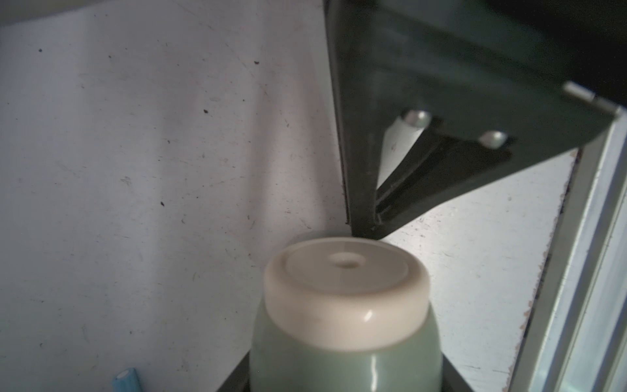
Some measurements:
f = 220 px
- Determine whether pixel (x=210, y=45) is located at a distance greater than 7.3 inches from the camera. Yes or no?
- No.
- Determine whether pixel (x=164, y=302) is located at a distance greater than 10 inches from the camera. Yes or no?
- No.
- Determine whether pixel (x=195, y=51) is located at a distance greater than 10 inches from the camera. Yes or no?
- No.
- Determine whether pixel (x=473, y=354) is located at a distance greater than 10 inches from the camera. Yes or no?
- No.
- Determine whether pixel (x=82, y=294) is located at a distance greater than 4 inches from the camera. Yes or no?
- Yes.
